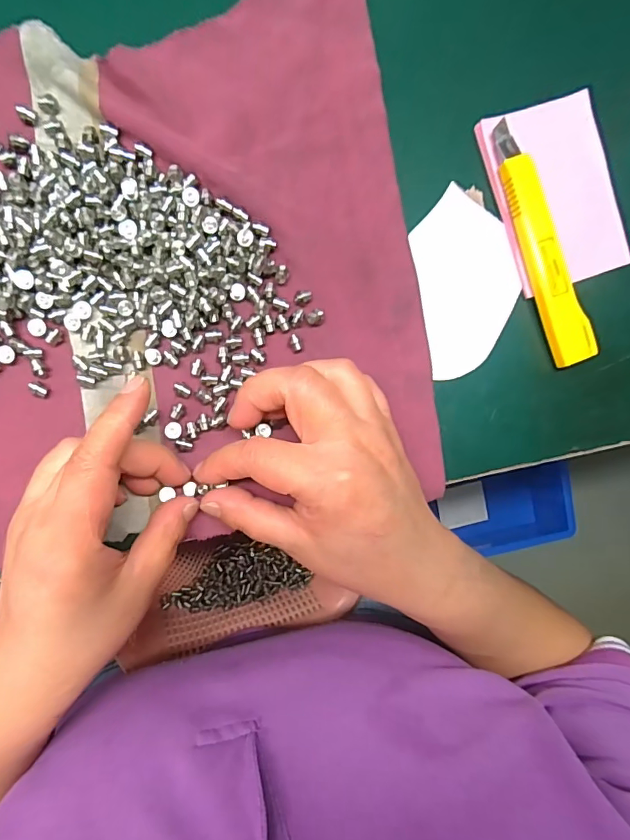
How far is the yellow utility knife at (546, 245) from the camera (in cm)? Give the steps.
Edge pixels: (499, 122), (579, 363)
Actual size across the line of sight ≈ 13.6 cm
Size in the image = √((579 - 499)² + (363 - 122)²) = 254 px
Focal length ≈ 470 px
Depth = focal length · actual size / size in the image = 470 · 13.6 / 254 = 25.2 cm
